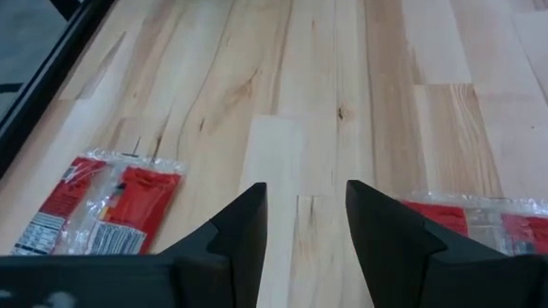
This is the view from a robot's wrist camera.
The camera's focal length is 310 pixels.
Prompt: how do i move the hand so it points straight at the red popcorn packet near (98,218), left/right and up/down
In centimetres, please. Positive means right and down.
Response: (-13.8, 7.0)

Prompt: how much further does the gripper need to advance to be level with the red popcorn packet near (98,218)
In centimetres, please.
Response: 8.7

